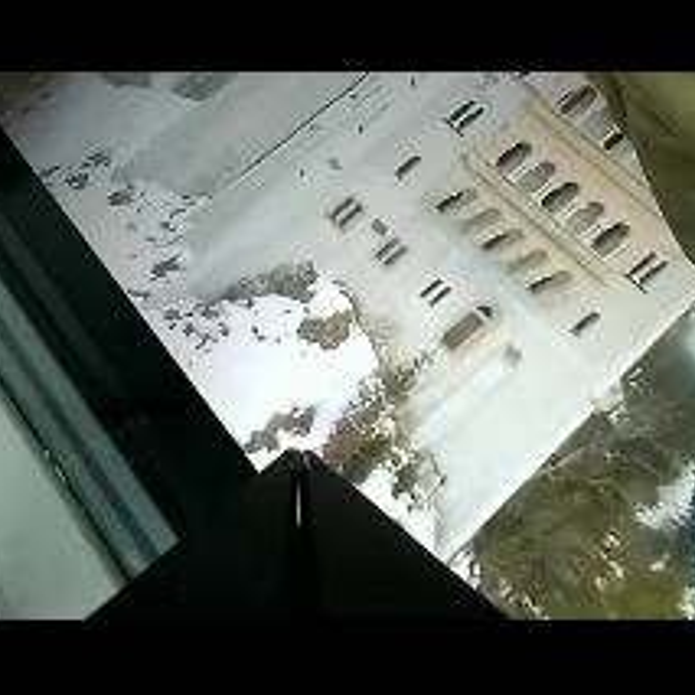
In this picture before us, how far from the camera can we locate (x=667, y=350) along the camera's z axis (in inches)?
16.11

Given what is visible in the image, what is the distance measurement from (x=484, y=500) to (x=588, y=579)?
0.208 ft

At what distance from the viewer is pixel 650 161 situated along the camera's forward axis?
0.433 meters

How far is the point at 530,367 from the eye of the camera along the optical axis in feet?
1.370

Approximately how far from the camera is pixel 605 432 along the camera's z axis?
0.403 meters

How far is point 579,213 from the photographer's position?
0.437 meters

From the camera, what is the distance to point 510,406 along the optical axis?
1.357 ft

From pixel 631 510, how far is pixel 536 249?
5.94 inches

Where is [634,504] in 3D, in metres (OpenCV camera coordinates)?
(0.147, 0.081, 0.392)

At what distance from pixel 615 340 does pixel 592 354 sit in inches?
0.54

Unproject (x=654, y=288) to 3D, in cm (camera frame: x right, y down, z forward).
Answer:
(16.5, -3.1, 41.9)

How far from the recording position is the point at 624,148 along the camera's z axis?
0.443 meters

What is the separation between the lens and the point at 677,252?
42.1cm

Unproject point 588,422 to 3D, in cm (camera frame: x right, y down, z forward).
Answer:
(12.8, 4.0, 40.5)

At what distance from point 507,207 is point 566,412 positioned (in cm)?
12.5

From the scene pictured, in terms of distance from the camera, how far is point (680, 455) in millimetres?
395

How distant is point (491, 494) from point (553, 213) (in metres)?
0.164

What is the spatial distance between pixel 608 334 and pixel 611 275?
0.110 feet
